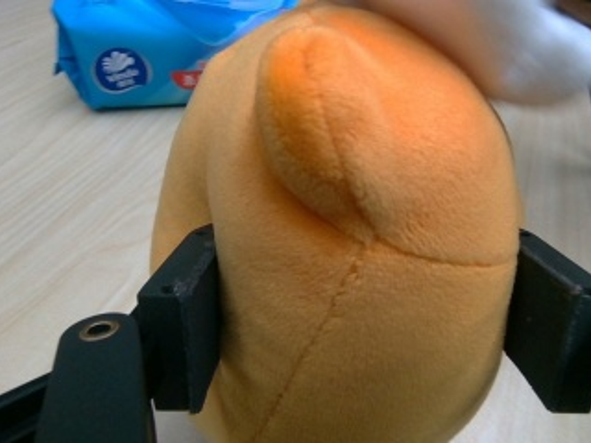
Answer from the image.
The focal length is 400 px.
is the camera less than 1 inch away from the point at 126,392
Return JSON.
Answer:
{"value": false}
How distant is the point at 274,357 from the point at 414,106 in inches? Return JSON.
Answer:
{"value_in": 1.9}
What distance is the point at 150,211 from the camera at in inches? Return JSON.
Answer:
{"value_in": 8.9}
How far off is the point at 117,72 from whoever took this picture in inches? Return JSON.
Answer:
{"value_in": 10.5}
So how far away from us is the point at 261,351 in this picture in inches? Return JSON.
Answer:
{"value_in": 2.9}
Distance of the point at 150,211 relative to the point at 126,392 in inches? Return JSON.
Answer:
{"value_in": 7.2}
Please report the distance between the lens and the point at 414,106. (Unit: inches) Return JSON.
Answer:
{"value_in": 2.5}
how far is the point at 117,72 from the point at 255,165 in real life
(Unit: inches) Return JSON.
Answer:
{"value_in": 9.6}
